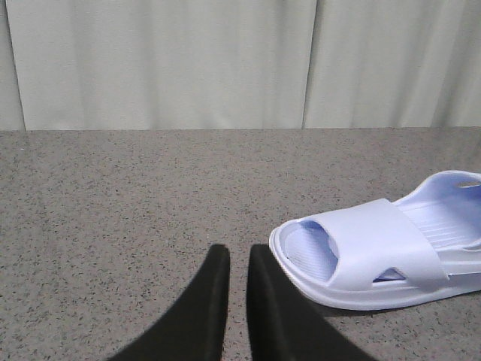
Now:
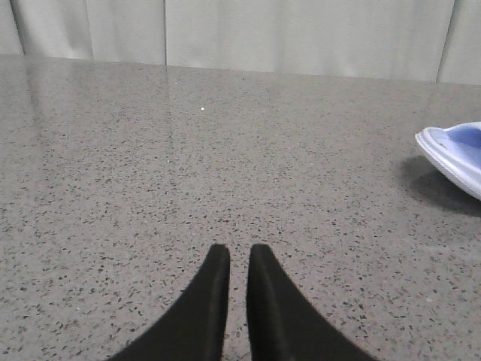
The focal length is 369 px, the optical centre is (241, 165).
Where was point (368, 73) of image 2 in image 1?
[242, 123]
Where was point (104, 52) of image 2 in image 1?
out of view
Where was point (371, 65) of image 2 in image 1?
[244, 116]
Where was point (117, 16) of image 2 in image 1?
out of view
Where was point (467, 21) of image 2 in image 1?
[322, 75]
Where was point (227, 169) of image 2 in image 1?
[87, 297]
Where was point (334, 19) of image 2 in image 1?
[204, 77]
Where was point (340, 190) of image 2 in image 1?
hidden
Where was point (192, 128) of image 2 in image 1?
[51, 233]
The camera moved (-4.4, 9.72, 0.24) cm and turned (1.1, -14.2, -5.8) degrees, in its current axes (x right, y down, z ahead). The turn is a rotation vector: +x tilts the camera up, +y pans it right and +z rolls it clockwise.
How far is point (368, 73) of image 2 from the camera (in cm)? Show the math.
In image 1: (242, 123)
Lens distortion: small
Without the rotation = (242, 123) rotated by (-1.1, 14.2, 5.8) degrees = (339, 134)
Parallax in y = 134 - 73 = 61 px
Pixels from centre = 134 - 165 = -31 px
Depth = (focal length * move down - pixels from centre * move ahead) / parallax = (369 * 9.72 - (-31) * 0.24) / 61 = (3586.68 - (-7.44)) / 61 = 3594.12 / 61 = 58.9 cm
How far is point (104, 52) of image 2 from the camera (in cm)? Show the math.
In image 1: out of view, so can't triangulate
Depth by eye ≈ 59.6 cm
